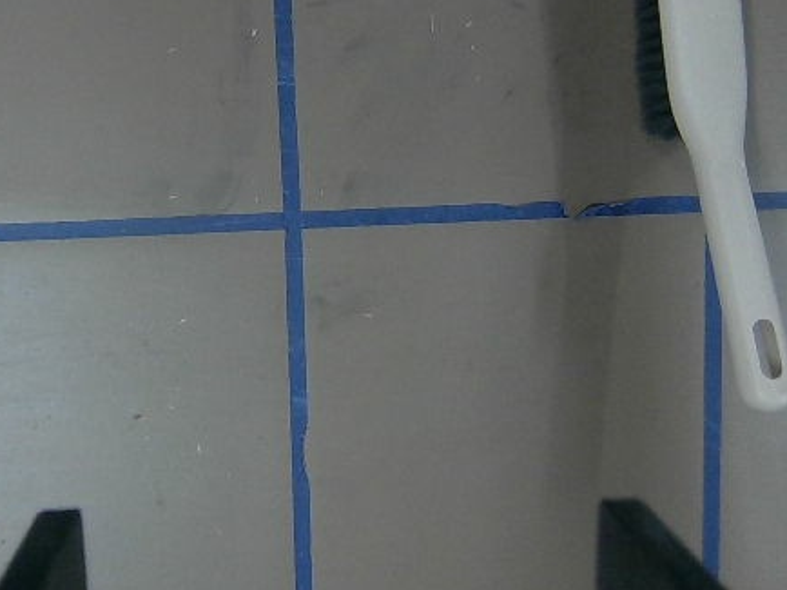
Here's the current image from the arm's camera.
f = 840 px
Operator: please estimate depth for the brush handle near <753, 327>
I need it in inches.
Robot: 15.8 in
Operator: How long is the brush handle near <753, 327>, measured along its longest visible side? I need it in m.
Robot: 0.126 m
